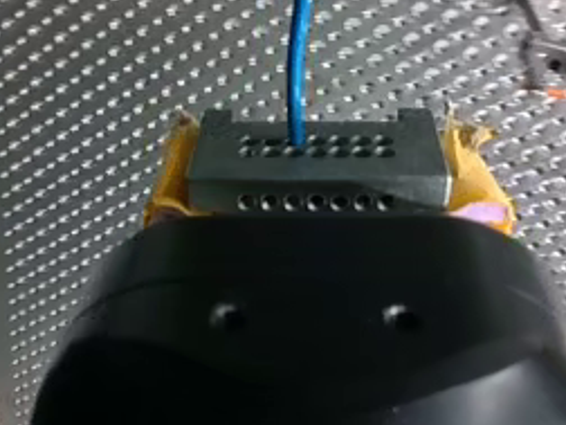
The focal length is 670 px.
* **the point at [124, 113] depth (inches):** 20.2
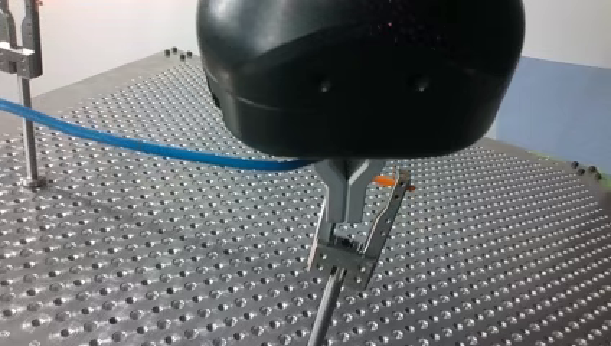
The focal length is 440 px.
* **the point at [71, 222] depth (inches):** 14.3
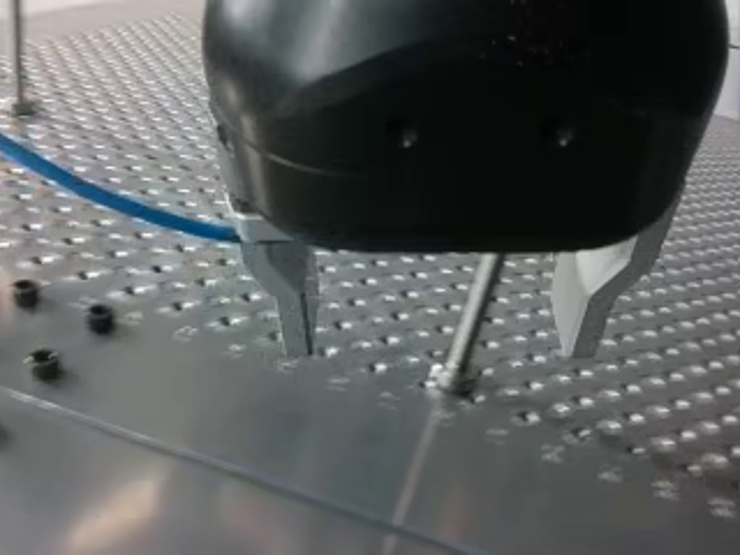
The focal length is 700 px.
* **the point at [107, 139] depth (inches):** 15.6
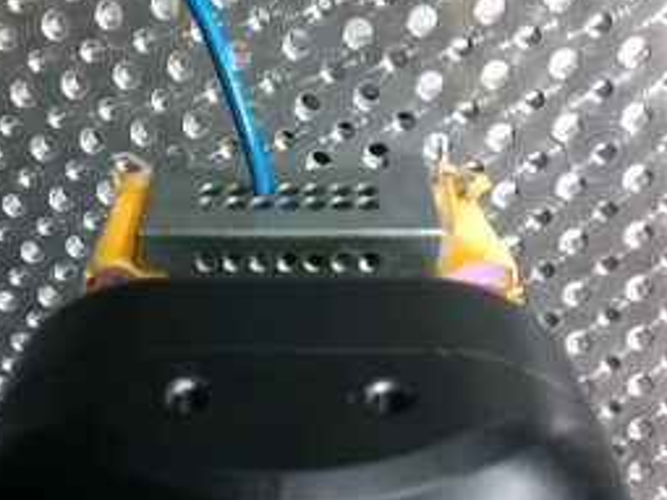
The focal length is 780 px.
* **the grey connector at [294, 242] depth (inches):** 4.6
